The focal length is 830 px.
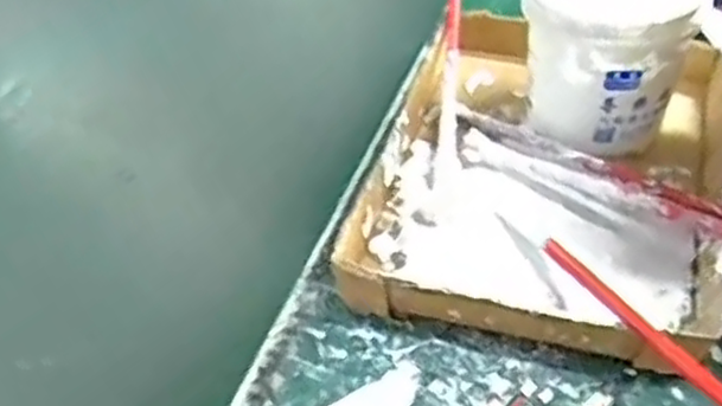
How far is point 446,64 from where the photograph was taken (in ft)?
2.229

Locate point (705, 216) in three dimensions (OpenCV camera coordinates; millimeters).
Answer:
(221, 8, 529)

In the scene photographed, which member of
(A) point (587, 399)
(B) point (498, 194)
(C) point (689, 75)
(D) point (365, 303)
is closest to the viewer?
(A) point (587, 399)

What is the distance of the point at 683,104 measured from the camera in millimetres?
682

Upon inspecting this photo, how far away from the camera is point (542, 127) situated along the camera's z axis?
2.132 ft

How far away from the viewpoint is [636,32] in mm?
558

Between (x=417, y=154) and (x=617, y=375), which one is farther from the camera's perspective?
(x=417, y=154)

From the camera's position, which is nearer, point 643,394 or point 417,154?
point 643,394

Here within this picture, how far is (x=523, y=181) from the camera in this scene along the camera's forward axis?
24.02 inches

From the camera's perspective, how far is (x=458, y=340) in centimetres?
51.6

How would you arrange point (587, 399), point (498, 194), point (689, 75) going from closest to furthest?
point (587, 399)
point (498, 194)
point (689, 75)

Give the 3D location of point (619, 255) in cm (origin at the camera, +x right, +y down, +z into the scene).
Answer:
(17.2, 3.5, 55.0)

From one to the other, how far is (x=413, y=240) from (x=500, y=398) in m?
0.144

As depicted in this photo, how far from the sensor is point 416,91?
681 millimetres

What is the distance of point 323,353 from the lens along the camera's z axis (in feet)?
1.696

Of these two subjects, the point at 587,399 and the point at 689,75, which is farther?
the point at 689,75

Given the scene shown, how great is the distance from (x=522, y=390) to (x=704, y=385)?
103 millimetres

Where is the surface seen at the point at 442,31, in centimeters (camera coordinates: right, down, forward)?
(7.2, -15.1, 73.7)

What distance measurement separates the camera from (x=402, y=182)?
0.623 m

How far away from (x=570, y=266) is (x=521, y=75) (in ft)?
0.720

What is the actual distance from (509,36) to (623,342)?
315 millimetres

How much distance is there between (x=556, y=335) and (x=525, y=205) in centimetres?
13.5

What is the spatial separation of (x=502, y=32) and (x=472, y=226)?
206 millimetres
